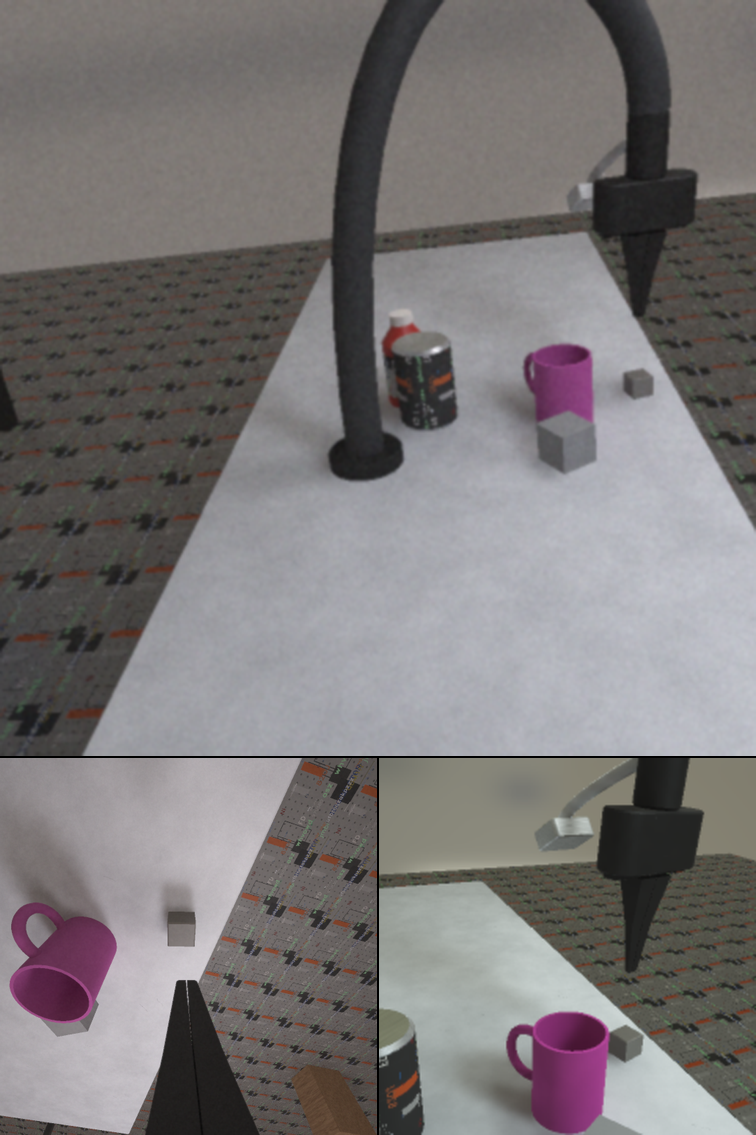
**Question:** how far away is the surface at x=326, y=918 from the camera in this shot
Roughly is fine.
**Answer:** 1226 millimeters

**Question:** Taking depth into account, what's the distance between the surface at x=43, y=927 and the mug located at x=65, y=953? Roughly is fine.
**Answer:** 92 millimeters

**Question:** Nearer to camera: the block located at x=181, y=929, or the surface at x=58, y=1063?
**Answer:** the block located at x=181, y=929

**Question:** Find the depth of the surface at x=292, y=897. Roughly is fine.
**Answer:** 1155 millimeters

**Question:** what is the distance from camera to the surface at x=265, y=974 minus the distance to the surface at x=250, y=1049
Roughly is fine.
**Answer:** -433 millimeters

